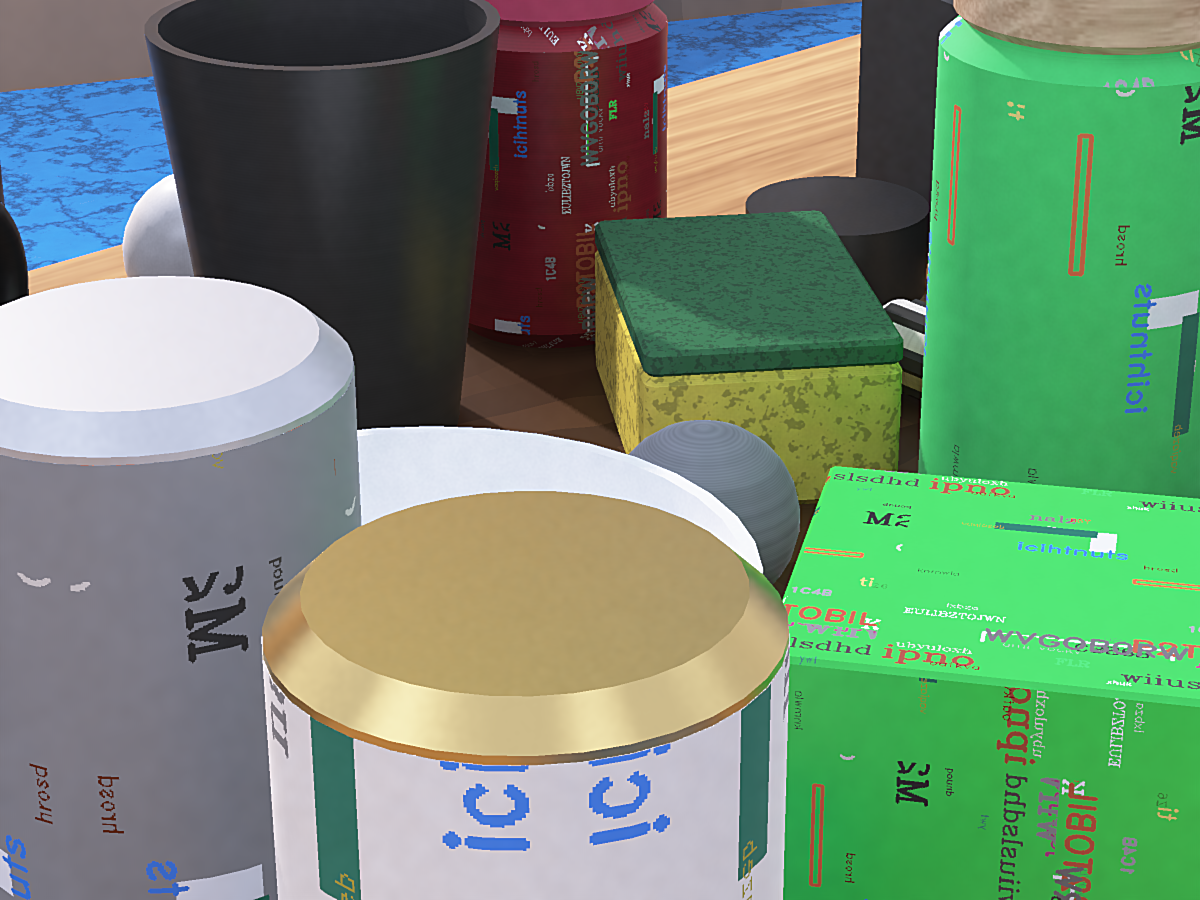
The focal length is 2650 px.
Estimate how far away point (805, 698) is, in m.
0.37
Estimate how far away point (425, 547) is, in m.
0.27
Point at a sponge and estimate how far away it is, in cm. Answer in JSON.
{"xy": [748, 338], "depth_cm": 58.1}
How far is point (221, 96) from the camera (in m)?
0.57
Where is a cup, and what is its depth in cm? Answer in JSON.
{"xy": [339, 171], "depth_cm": 57.6}
